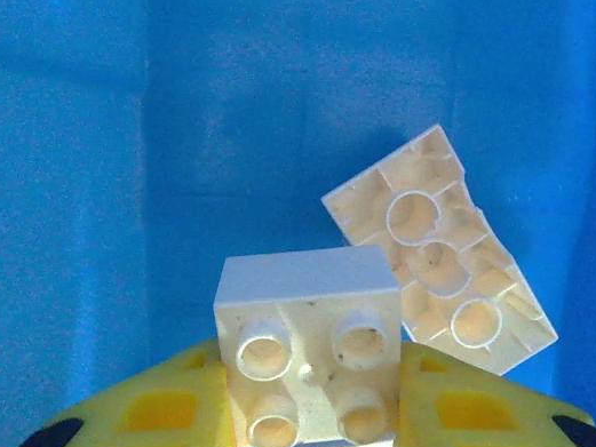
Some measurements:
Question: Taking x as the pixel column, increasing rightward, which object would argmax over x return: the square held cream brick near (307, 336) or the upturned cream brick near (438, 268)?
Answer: the upturned cream brick

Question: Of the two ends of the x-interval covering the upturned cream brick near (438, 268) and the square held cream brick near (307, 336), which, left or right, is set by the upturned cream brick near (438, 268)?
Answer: right

